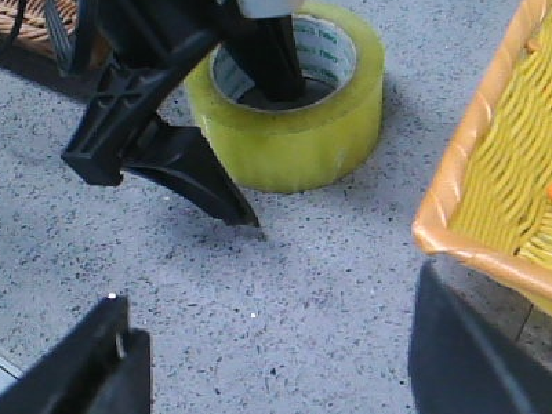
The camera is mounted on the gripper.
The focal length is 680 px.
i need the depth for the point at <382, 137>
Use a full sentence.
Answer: Along the camera's viewing axis, the point at <382, 137> is 39.3cm out.
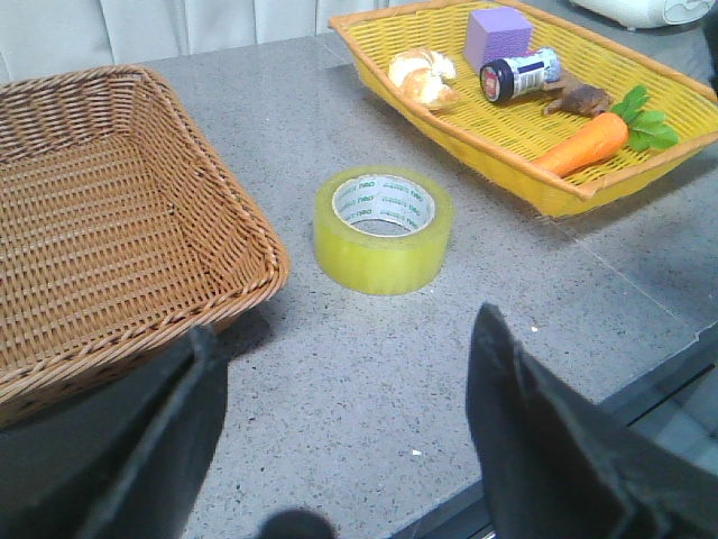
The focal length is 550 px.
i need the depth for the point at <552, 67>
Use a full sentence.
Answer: Along the camera's viewing axis, the point at <552, 67> is 63.8cm out.
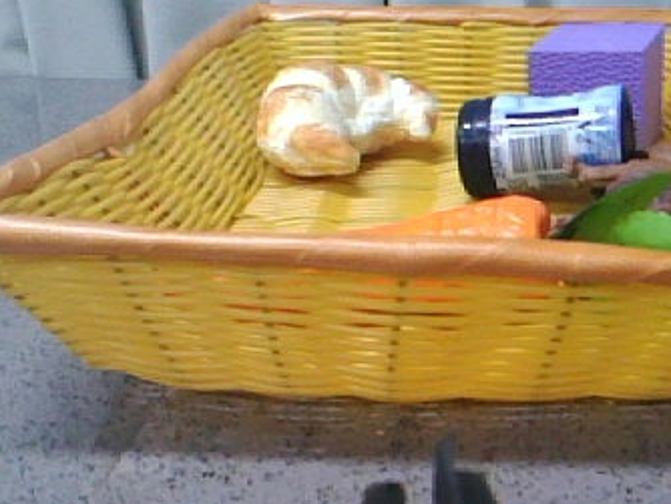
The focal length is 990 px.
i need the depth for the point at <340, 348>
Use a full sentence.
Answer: Along the camera's viewing axis, the point at <340, 348> is 28.0cm out.
